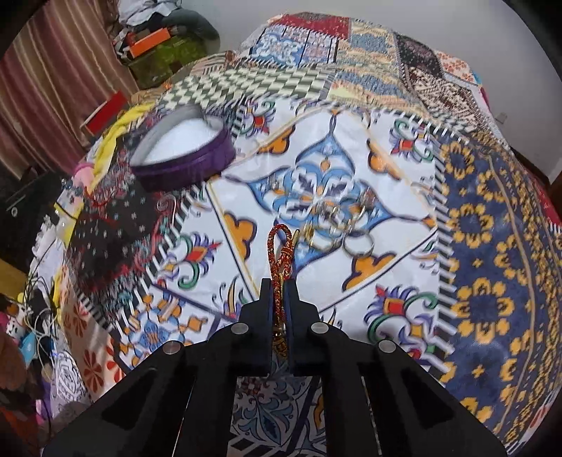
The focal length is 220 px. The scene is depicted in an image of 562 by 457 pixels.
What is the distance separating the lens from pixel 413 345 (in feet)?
0.274

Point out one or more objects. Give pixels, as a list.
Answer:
- patchwork bedspread (485, 246)

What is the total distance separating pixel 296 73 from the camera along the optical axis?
0.712 feet

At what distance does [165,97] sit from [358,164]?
0.288 meters

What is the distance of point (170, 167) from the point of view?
16.0cm

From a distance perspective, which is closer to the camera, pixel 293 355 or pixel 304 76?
pixel 293 355

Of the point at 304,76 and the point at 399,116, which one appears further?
the point at 304,76

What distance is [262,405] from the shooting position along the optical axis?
8.9 cm

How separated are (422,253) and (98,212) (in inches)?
12.24

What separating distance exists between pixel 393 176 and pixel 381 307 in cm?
10.3

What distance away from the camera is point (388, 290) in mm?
117

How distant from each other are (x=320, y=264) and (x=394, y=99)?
21.9 centimetres

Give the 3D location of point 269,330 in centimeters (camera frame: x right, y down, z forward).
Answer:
(-0.1, 3.9, 8.0)

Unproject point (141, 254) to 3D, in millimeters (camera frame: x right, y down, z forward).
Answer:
(-105, 17, 149)

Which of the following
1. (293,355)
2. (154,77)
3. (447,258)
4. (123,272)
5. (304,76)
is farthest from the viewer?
(154,77)

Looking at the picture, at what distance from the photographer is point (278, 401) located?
0.089 metres

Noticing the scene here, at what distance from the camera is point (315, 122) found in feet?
0.557

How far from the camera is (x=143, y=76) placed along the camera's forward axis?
42.48 inches
